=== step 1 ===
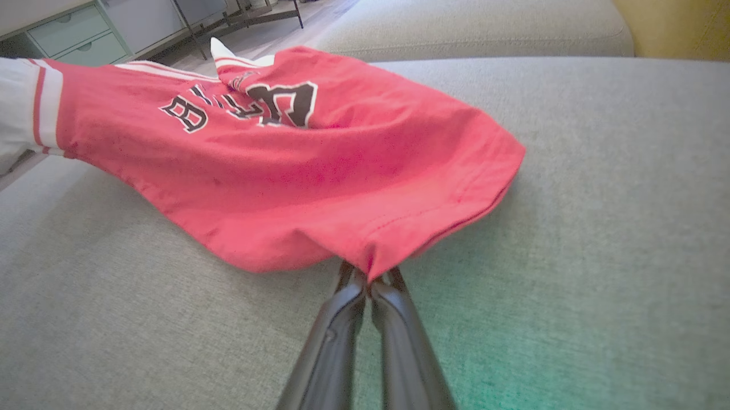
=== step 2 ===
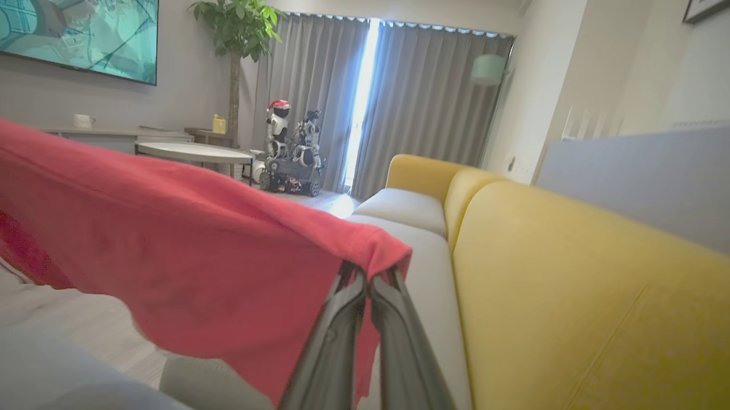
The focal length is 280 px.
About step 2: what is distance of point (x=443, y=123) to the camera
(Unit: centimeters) 327.8
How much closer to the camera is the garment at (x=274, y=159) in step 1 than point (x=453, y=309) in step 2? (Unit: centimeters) 59.4
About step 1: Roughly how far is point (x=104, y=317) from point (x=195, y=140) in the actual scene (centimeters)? 12.0
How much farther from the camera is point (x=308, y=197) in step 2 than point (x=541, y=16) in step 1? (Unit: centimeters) 278.3
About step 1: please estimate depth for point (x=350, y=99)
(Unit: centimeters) 18.9
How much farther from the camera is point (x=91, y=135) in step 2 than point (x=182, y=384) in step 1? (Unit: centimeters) 162.4
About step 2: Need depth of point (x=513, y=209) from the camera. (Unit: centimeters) 72.5
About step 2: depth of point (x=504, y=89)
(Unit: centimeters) 282.4
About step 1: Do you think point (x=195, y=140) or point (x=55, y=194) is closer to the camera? point (x=195, y=140)
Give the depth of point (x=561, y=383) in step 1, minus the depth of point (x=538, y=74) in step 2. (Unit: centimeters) -167.5
